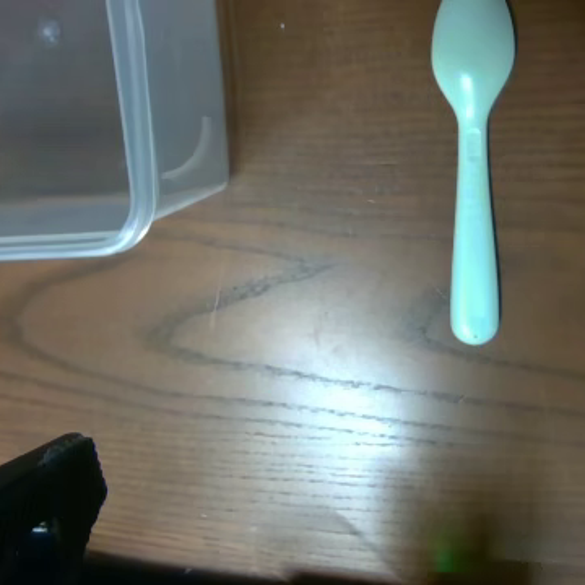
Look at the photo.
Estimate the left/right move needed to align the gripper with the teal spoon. Right 0.051 m.
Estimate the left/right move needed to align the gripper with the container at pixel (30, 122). Left 0.161 m.
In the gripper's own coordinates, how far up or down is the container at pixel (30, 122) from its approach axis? Up 0.038 m.
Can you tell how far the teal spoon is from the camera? 0.211 m.
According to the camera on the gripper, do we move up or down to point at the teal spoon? Up.
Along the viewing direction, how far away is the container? 0.266 m.
